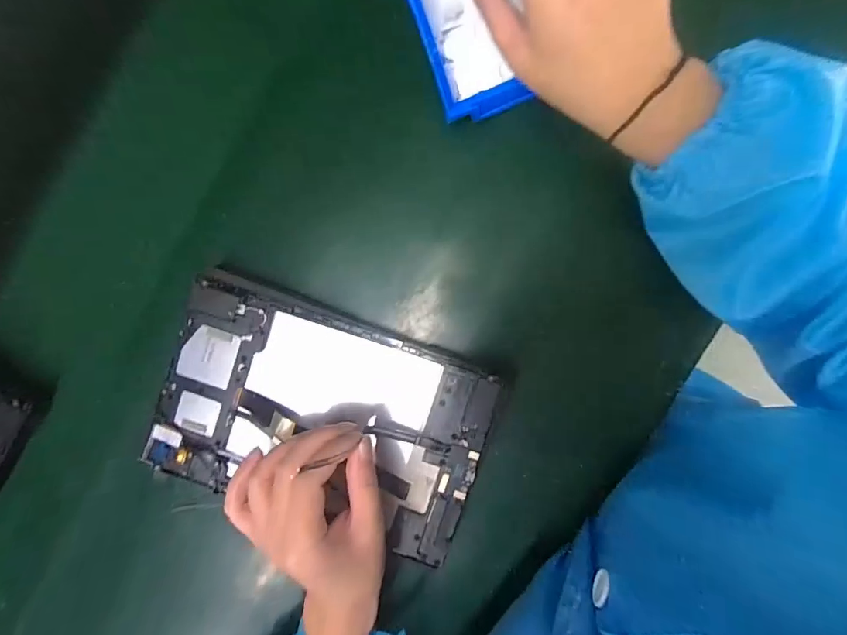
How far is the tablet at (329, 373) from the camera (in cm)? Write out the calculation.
Opposite edges: (168, 370), (474, 478)
True size ≈ 24.2 cm
Apparent size = sqrt((474 - 168)^2 + (478 - 370)^2) = 324 px
Focal length ≈ 440 px
Distance from the camera = focal length * true size / apparent size = 440 * 24.2 / 324 = 32.9 cm
